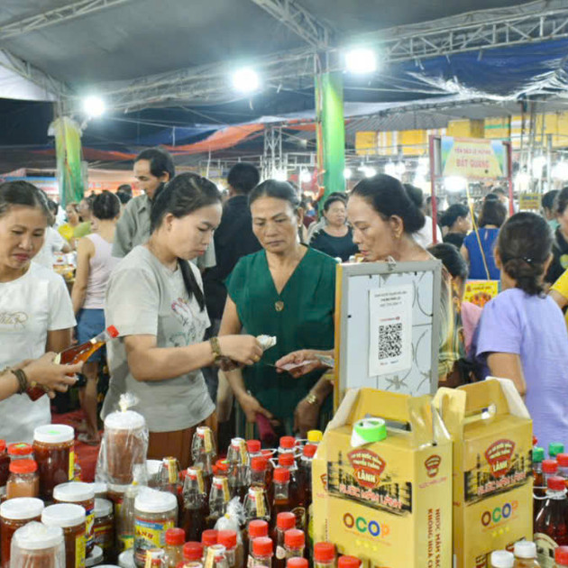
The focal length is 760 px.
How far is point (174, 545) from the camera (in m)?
1.38
